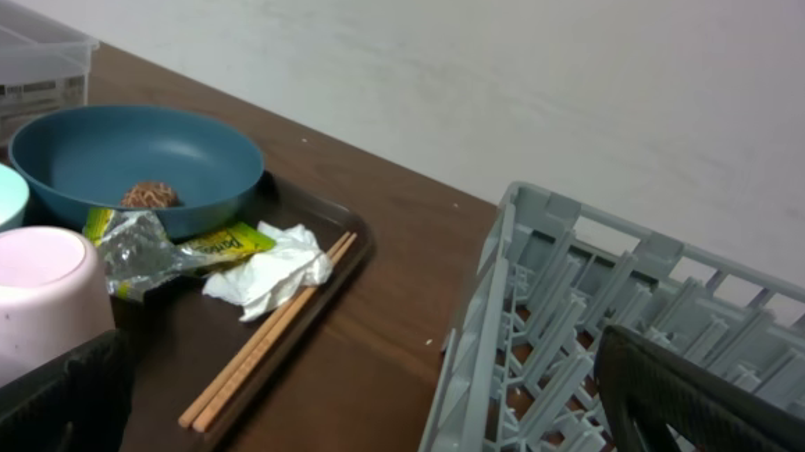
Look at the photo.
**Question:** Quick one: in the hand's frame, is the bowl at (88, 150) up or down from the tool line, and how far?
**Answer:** down by 6.2 centimeters

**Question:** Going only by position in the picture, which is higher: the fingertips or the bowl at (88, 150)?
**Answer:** the bowl at (88, 150)

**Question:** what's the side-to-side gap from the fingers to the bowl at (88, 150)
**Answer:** left by 26.9 centimeters

